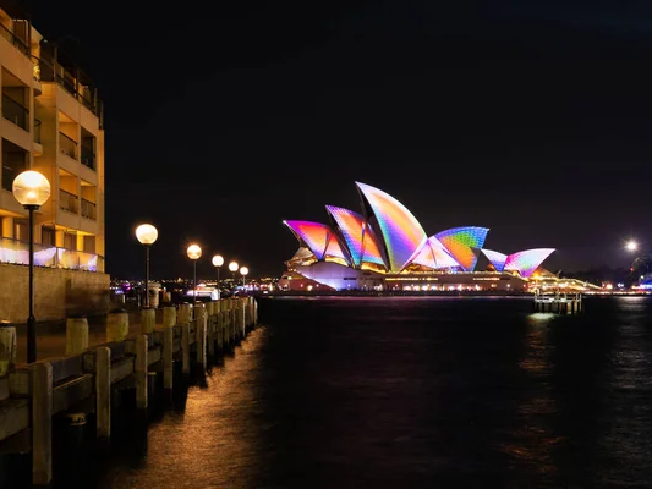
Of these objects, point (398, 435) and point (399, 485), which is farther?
point (398, 435)

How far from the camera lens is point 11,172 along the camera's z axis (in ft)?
97.2

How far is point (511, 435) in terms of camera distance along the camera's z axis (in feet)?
52.8

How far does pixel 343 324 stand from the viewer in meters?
56.6

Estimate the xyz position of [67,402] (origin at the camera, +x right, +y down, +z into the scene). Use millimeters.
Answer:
(-3587, 2202, 11813)

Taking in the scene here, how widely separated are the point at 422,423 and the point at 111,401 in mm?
6313

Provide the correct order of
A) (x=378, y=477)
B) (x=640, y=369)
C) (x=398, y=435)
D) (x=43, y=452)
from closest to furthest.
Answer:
1. (x=43, y=452)
2. (x=378, y=477)
3. (x=398, y=435)
4. (x=640, y=369)

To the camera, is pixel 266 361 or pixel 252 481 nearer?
pixel 252 481

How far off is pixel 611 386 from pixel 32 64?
22.5m

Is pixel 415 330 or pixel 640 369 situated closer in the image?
pixel 640 369

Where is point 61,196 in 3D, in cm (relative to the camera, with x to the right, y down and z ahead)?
(-1121, -205, 3605)

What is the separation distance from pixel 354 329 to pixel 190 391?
99.3 ft

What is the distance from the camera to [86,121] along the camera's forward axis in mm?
39429

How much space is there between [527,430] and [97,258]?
85.7ft

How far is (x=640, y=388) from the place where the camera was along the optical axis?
79.6 feet

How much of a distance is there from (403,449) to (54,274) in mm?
18333

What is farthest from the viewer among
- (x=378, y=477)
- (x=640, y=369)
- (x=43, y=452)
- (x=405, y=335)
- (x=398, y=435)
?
(x=405, y=335)

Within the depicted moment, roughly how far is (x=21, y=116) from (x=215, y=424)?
18.0 metres

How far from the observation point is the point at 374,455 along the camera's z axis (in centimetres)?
1415

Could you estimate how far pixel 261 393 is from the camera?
21.7m

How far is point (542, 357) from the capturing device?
3343cm

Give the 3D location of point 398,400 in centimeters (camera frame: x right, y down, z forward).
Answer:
(177, 383, 2095)

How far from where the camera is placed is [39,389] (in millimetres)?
10353
